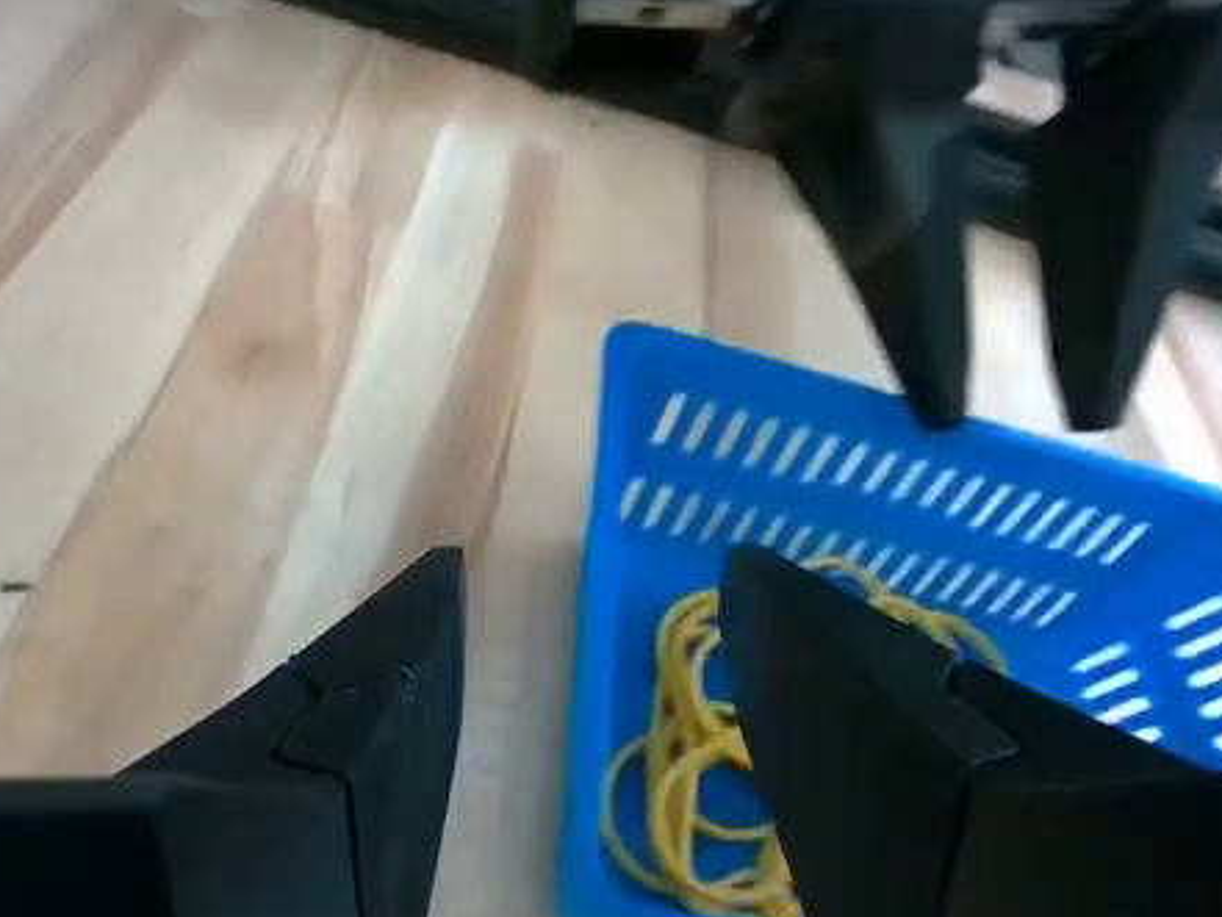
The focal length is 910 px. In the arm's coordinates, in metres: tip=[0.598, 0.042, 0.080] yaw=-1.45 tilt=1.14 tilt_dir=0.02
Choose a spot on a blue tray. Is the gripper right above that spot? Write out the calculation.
Blue tray: at (1107, 563)
Where the gripper would land: (485, 844)
Gap right in the picture ~ 0.141 m
Gap up in the picture ~ 0.065 m
Picture right, in the arm's axes = (cos(yaw), sin(yaw)) = (cos(-1.45), sin(-1.45)) = (0.121, -0.993)
Picture up, in the arm's axes = (-sin(yaw), cos(yaw)) = (0.993, 0.121)
Move = gap right * picture right + gap up * picture up = 0.141 * (0.121, -0.993) + 0.065 * (0.993, 0.121) = (0.082, -0.132) m
Target = tip + move = (0.598, 0.042) + (0.082, -0.132) = (0.680, -0.090) m
Distance to move = sqrt(0.082**2 + (-0.132)**2) = 0.155 m
Lined up (within 0.02 m)? 0.155 >= 0.02, so no
